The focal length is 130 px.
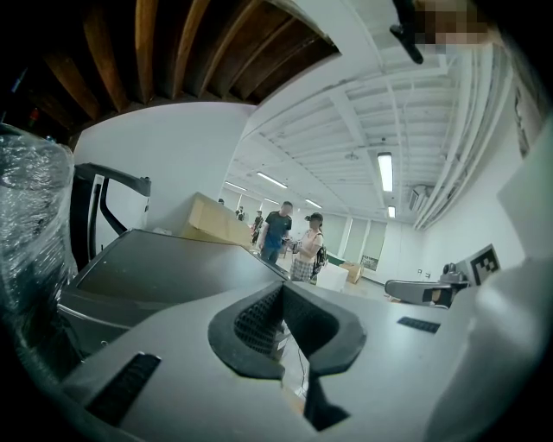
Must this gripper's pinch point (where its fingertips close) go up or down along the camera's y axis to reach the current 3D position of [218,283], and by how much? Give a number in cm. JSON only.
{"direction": "down", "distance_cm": 10.8}

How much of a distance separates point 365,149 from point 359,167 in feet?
2.814

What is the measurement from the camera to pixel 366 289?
10.969 feet

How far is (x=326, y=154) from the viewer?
2239mm

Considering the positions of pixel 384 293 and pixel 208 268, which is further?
pixel 384 293

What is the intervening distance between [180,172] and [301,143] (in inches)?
80.07

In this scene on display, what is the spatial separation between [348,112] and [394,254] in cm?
488.5

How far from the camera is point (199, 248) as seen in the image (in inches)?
19.19

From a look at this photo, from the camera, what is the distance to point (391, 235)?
3.925 m

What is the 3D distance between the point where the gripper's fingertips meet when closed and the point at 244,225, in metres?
1.093

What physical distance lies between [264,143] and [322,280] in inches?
134.10

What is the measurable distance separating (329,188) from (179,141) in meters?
3.893

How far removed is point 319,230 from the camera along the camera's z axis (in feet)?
5.662

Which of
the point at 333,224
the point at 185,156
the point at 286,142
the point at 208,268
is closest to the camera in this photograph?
the point at 208,268

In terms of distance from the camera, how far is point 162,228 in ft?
3.514

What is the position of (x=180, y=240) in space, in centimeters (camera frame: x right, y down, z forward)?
(-43.8, 9.3, 48.5)

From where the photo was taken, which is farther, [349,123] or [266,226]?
[266,226]

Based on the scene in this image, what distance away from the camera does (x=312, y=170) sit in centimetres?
313.5

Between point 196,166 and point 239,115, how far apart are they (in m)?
0.855

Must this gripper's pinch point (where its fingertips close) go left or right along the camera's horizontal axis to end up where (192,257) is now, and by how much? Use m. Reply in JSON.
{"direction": "left", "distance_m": 0.303}

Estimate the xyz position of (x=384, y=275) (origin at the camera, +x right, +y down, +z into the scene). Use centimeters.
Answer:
(376.7, 205.7, 375.0)

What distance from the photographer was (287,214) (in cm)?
235.8

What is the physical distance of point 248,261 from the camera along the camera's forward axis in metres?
0.526

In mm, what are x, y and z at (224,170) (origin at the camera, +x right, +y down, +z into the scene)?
(-669, -587, 1433)

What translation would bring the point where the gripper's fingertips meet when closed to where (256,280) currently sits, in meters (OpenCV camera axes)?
(-0.080, 0.133, 0.255)

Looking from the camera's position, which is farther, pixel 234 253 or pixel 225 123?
pixel 225 123

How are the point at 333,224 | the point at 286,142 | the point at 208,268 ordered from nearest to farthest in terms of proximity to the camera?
the point at 208,268, the point at 286,142, the point at 333,224
